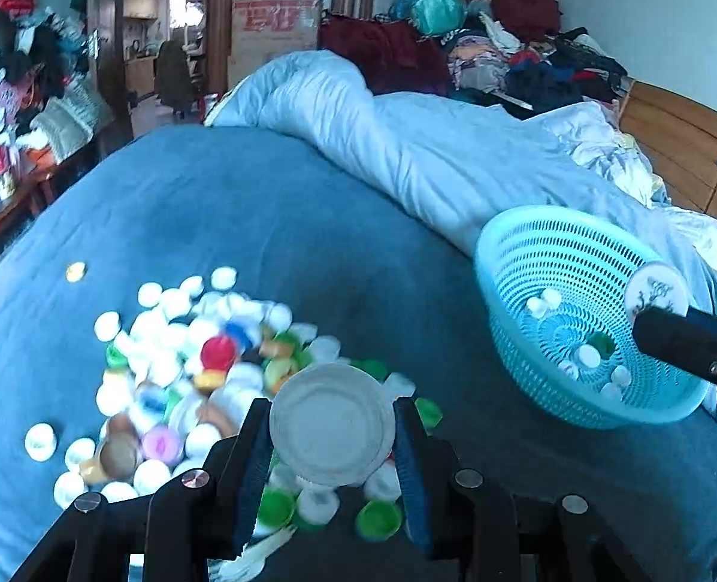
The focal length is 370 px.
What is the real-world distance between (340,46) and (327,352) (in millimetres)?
1469

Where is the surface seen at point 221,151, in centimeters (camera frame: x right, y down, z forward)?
(-35.4, -37.7, 87.7)

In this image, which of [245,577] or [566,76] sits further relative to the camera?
[566,76]

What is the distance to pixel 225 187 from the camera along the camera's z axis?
2.276 feet

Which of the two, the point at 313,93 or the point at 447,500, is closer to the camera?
the point at 447,500

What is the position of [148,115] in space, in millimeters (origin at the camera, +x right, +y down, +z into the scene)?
(-2307, -2052, 3330)

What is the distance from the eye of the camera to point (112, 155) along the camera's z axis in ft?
2.71

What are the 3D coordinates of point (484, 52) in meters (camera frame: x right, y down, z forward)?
(0.617, -1.134, 1.403)

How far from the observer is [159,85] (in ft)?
10.08

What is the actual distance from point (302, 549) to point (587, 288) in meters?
0.54

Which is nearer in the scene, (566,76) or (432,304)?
(432,304)

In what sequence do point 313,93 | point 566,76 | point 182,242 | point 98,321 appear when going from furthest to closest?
point 566,76 > point 313,93 > point 182,242 > point 98,321

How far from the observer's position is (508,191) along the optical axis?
66.0cm

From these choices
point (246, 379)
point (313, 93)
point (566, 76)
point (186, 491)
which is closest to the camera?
point (186, 491)

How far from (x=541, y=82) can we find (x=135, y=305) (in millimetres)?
1613

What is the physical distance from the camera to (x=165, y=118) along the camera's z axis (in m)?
3.25

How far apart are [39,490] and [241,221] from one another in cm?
49.5

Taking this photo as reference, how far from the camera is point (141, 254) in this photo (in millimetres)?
476

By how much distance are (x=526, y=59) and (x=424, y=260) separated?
1387mm

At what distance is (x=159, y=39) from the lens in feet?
10.39

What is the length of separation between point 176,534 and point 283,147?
1.01 meters

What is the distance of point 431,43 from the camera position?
1416mm

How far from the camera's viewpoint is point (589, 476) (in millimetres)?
287
